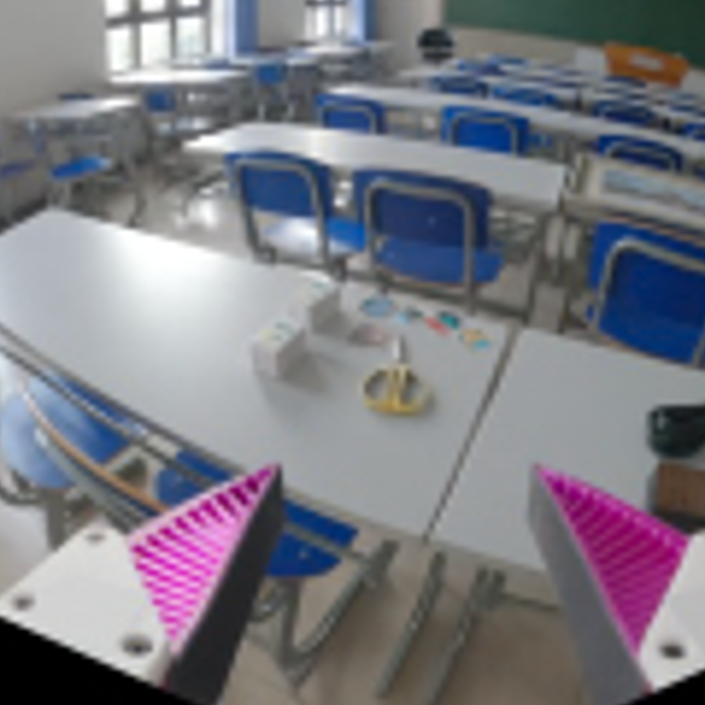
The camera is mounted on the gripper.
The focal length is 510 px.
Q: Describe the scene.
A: A gripper is held over a desk in a classroom with rows of desks and chairs. Scissors, small boxes and some colourful little items lie on the nearest desk. There are windows on the left and a board on the far wall.
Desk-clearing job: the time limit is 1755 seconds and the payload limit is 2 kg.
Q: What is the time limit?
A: 1755 seconds
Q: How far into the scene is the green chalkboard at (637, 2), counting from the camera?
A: 4.67 m
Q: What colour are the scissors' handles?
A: The scissors' handles are yellow.
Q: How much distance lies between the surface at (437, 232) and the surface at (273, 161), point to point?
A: 0.53 m
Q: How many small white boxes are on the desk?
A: There are two small white boxes on the desk.
